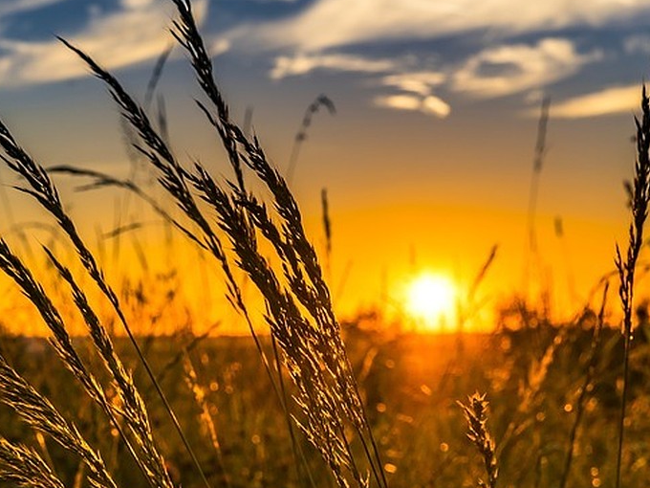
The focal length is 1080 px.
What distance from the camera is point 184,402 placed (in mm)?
4638

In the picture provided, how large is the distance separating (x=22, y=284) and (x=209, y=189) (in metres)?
0.24

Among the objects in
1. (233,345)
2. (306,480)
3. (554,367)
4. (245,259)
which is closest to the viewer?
(245,259)

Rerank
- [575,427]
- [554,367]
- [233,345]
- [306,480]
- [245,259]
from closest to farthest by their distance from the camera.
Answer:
[245,259], [575,427], [306,480], [554,367], [233,345]

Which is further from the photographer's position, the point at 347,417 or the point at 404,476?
the point at 404,476

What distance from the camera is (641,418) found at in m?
4.91

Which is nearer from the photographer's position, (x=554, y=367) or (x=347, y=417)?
(x=347, y=417)

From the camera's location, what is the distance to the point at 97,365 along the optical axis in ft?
12.6

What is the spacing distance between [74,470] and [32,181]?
290 cm

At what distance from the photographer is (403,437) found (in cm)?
476

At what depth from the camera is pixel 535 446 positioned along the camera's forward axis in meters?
3.47

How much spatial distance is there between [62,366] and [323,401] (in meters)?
3.33

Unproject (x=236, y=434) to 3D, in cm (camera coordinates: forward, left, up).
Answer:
(420, 34, -74)

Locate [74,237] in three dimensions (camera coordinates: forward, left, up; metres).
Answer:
(1.23, 0.28, 0.01)

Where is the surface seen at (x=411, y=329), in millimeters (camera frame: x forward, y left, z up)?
(6174, -496, -491)

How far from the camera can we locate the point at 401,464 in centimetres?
409

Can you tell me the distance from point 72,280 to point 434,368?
527 cm

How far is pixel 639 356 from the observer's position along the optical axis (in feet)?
16.6

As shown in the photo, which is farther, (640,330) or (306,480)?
(640,330)

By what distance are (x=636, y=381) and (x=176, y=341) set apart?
23.2 ft

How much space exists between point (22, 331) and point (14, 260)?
3483 mm

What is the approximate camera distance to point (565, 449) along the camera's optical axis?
3.63 metres

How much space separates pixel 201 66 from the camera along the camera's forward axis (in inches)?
47.4
